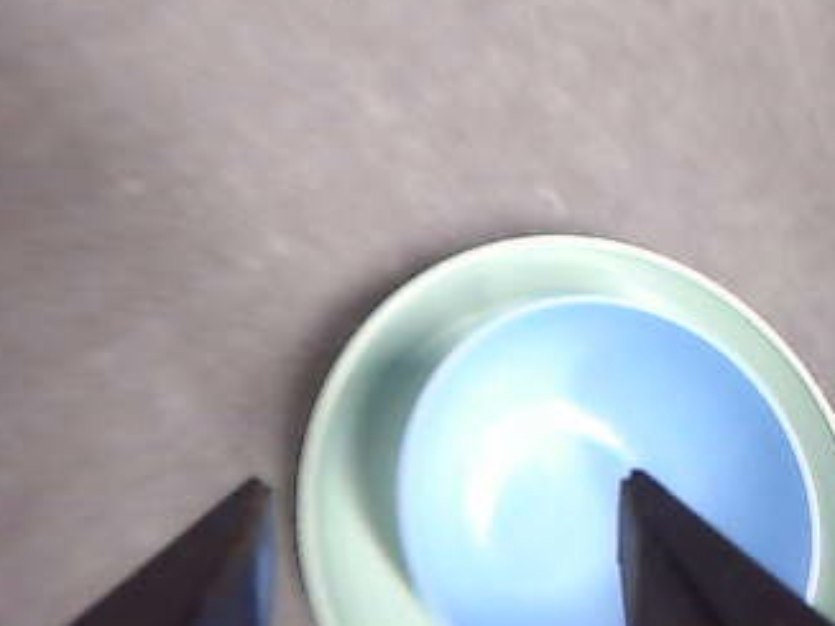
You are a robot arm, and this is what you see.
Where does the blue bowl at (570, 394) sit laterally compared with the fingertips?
About 4.3 cm right.

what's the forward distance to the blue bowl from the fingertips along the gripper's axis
Looks like 27.6 cm.

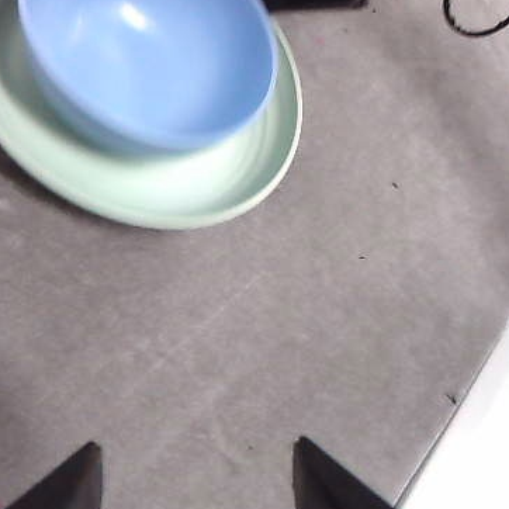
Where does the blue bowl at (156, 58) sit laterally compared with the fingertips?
About 2.8 cm left.

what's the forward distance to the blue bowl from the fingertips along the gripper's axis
Looks like 32.7 cm.

